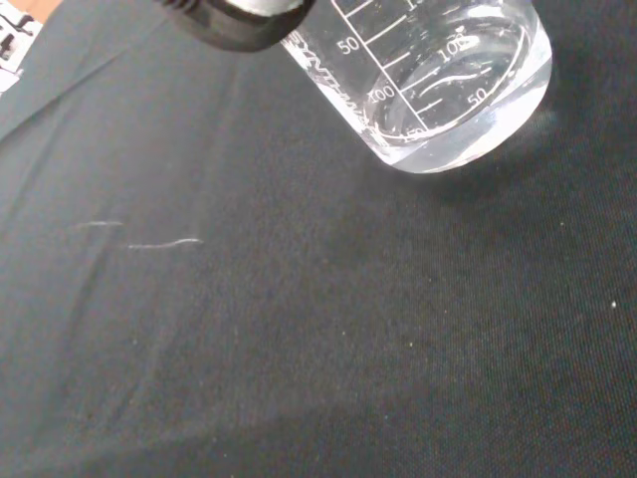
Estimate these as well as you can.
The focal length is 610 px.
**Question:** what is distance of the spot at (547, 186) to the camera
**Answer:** 6.5 inches

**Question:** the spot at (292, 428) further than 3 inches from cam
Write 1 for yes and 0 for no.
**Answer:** 1

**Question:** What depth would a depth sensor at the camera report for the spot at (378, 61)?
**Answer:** 6.4 inches

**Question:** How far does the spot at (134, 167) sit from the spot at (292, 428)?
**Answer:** 9.0 inches

